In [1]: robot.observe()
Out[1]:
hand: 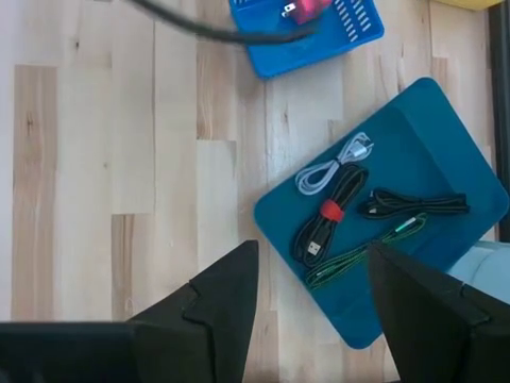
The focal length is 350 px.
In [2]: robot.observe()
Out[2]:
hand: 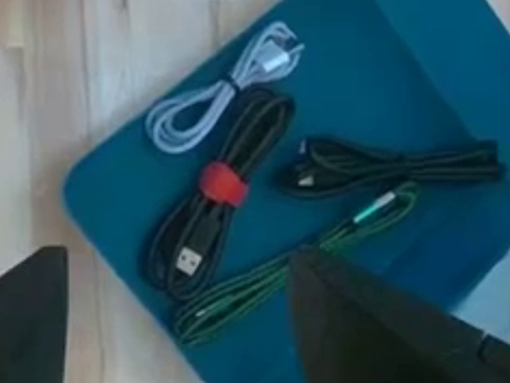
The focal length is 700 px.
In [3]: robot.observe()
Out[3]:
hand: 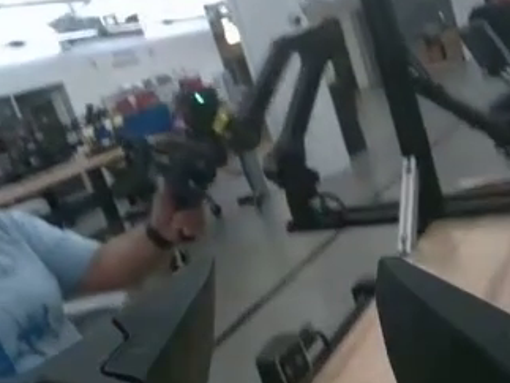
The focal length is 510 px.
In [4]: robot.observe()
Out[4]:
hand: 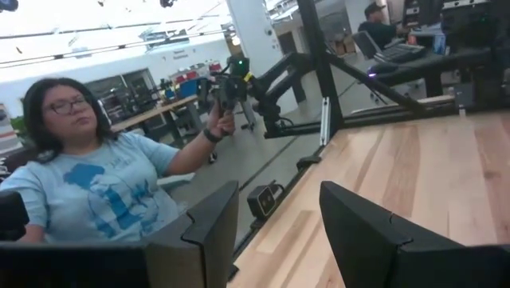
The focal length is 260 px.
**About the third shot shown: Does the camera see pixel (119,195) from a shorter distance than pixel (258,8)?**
yes

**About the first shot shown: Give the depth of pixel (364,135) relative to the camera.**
It's roughly 409 mm from the lens.

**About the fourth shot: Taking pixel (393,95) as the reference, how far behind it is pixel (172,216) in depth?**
Roughly 154 mm farther from the camera.

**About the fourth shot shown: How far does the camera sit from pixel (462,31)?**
Somewhere near 466 mm.

